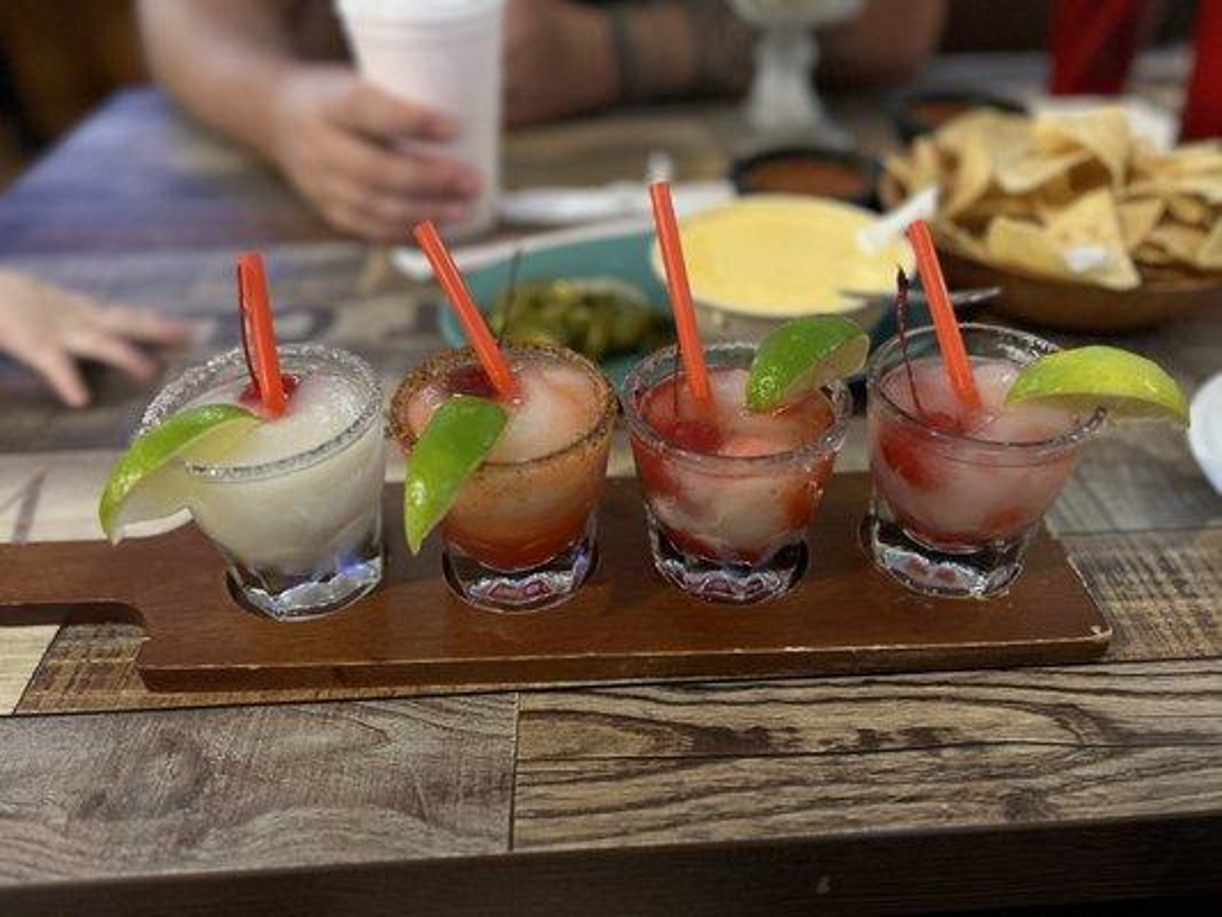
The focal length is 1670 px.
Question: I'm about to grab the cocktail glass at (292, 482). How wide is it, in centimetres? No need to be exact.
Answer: 7 centimetres.

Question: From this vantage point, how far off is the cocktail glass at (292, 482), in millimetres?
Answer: 557 millimetres.

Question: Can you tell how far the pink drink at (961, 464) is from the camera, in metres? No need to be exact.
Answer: 0.57 metres.

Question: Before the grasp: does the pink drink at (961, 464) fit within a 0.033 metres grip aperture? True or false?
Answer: False.

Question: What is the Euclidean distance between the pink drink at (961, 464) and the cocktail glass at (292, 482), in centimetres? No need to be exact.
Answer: 23 centimetres.

